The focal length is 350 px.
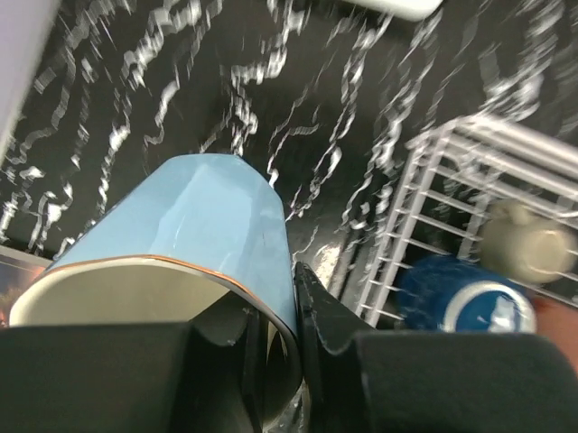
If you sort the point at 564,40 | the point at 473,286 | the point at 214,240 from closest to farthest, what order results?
the point at 214,240
the point at 473,286
the point at 564,40

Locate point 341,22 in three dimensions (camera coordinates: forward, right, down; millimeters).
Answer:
(392, 58, -222)

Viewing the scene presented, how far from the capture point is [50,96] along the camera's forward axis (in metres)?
0.385

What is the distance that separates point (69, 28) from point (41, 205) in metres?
0.197

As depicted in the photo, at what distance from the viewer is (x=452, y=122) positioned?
1.311 feet

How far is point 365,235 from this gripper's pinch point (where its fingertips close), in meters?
0.270

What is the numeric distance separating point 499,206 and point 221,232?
333 mm

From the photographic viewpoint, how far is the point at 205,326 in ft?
0.252

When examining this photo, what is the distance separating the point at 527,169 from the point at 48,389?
0.485m

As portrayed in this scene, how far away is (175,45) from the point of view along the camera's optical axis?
0.387 meters

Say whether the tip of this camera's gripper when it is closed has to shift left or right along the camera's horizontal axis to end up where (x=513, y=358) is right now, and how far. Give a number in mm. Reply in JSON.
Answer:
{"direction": "right", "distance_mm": 23}

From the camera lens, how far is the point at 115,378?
0.101ft

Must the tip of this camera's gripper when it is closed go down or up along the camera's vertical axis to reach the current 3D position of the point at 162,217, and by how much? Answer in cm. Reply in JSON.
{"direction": "up", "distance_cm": 2.0}

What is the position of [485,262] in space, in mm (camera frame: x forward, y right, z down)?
(359, 200, 44)

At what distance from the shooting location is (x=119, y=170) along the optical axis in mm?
391

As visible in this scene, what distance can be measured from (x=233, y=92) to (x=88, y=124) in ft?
0.543

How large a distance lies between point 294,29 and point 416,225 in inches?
10.30

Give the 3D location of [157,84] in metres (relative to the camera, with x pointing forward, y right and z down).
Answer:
(0.388, -0.147, -0.150)

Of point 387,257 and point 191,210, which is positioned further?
point 387,257

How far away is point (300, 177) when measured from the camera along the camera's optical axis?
39.8cm

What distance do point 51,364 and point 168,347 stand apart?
1.0cm

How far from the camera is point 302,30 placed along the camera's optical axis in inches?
15.37

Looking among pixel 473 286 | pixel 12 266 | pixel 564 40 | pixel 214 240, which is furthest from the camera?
pixel 564 40

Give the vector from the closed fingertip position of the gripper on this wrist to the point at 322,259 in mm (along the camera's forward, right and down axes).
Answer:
(254, 39, 26)

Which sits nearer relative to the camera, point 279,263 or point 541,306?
point 279,263

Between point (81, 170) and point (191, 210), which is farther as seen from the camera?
point (81, 170)

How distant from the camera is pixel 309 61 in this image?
39.2 centimetres
